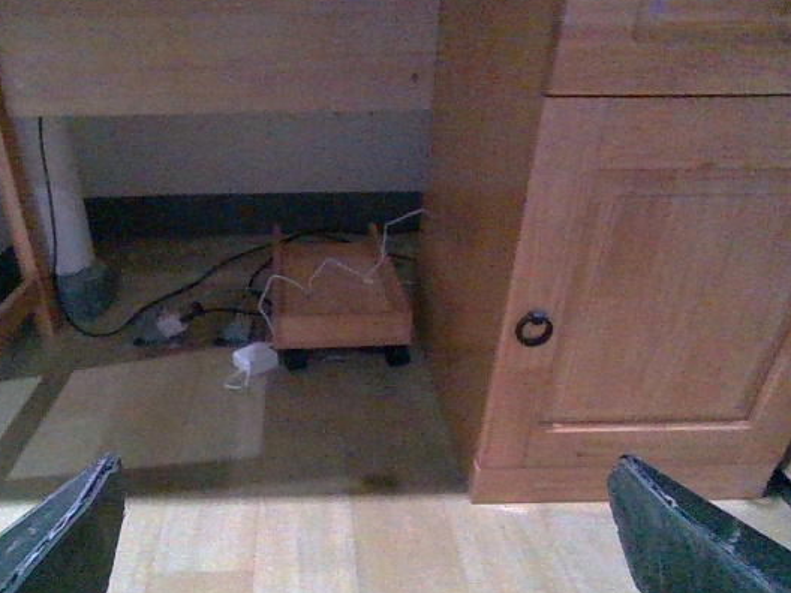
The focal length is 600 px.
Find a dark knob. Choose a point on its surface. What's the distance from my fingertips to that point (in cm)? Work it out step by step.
Where the fingertips would meet: pixel (360, 478), depth ≈ 10.0 cm
Dark knob: pixel (534, 318), depth ≈ 69.0 cm
Ahead = object depth − fingertip depth = 69.0 − 10.0 = 59.0 cm
Right of the fingertips ≈ 24.7 cm
Down from the fingertips ≈ -5.3 cm
Distance = √(ahead² + right² + down²) = √(59.0² + 24.7² + (-5.3)²) = 64.2 cm
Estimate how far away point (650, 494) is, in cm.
8.9
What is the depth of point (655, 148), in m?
0.592
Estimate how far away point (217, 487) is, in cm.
87.8
